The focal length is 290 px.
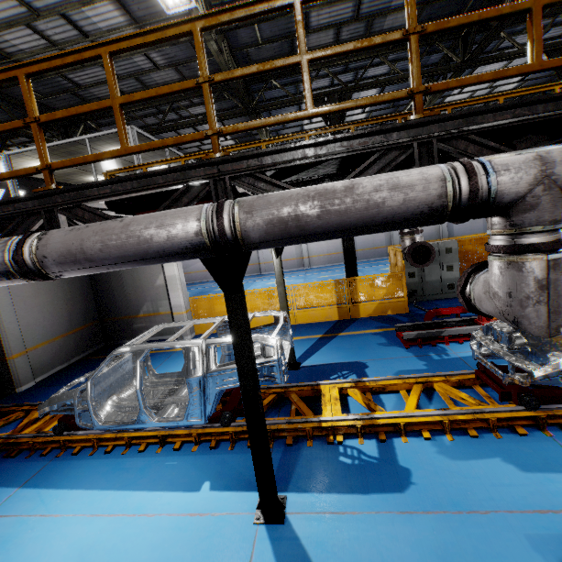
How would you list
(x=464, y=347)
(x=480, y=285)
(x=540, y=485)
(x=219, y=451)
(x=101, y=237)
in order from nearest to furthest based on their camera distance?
(x=101, y=237)
(x=480, y=285)
(x=540, y=485)
(x=219, y=451)
(x=464, y=347)

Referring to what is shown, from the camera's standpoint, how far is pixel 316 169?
4254 millimetres

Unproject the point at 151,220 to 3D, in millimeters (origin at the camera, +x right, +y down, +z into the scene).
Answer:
(-1168, -548, 2624)

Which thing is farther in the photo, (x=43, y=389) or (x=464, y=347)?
(x=43, y=389)

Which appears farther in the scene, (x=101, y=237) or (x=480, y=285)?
(x=480, y=285)

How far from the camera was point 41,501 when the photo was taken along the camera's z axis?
14.1ft

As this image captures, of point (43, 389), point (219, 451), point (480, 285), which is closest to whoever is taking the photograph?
point (480, 285)

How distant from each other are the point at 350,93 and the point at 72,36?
8.48 m

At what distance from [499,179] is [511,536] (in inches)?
139

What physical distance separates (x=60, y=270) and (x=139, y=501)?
11.2 feet

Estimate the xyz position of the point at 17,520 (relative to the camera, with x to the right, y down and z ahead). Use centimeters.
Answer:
(-364, 330, 405)

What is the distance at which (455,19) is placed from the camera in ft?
8.49

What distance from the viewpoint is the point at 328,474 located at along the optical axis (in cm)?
410

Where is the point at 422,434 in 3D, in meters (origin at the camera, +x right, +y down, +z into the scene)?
(2.17, 2.35, 4.58)

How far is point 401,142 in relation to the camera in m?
2.74

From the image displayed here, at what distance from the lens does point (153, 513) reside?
12.7 ft

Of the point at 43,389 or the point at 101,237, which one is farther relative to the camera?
the point at 43,389

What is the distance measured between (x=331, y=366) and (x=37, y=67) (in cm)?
718

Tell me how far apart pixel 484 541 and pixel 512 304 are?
2.51m

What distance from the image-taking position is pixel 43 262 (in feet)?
9.07

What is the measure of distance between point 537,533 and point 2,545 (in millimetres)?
6213

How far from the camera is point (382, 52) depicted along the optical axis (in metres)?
10.1

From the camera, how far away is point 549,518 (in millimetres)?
3169
